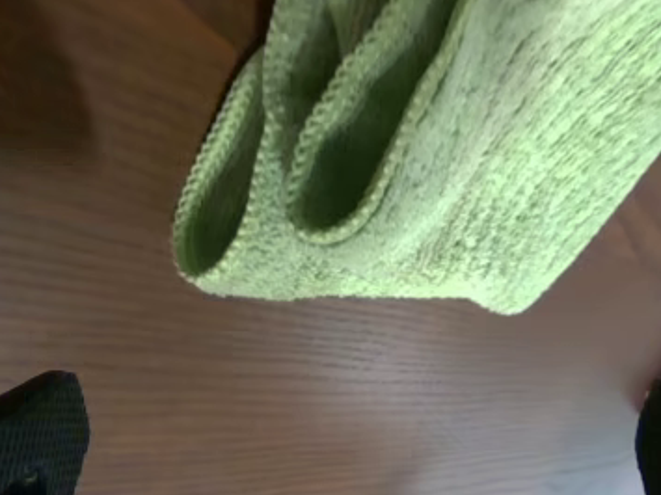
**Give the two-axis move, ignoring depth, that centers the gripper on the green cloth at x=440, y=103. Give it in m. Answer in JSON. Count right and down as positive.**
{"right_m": 0.018, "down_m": -0.035}

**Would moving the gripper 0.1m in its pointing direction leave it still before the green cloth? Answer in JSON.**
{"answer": false}

